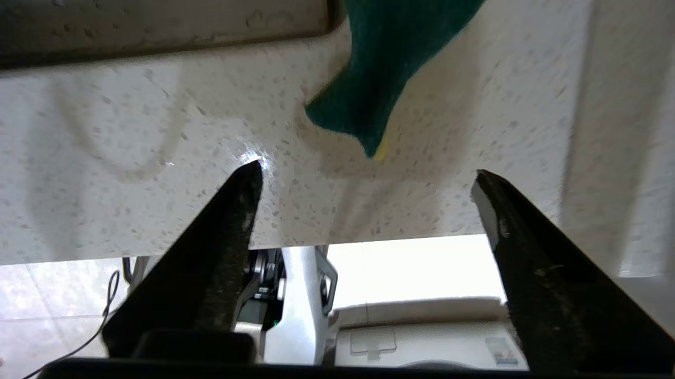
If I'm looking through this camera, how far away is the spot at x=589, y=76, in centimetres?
14.8 cm

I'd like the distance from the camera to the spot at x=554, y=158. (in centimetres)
16.6 cm

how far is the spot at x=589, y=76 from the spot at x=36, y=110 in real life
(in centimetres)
25.7 cm

